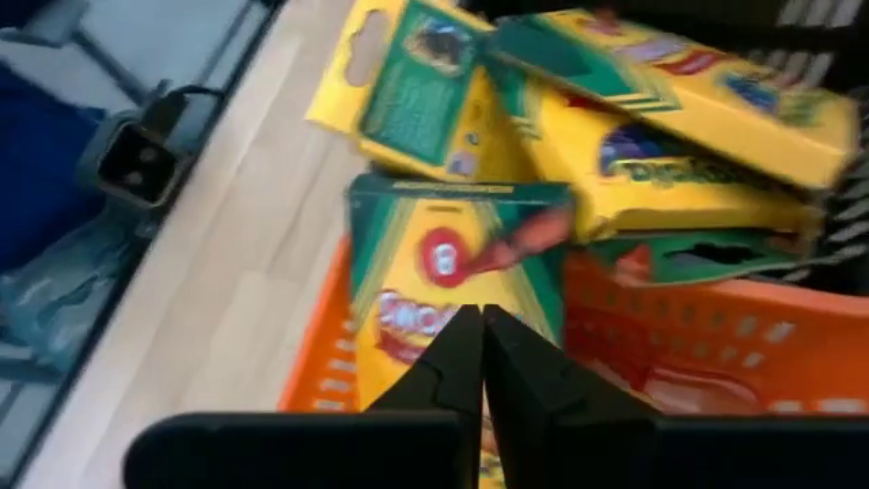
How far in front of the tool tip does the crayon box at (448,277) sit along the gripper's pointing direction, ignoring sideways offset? 1.0 cm from the fingertips.
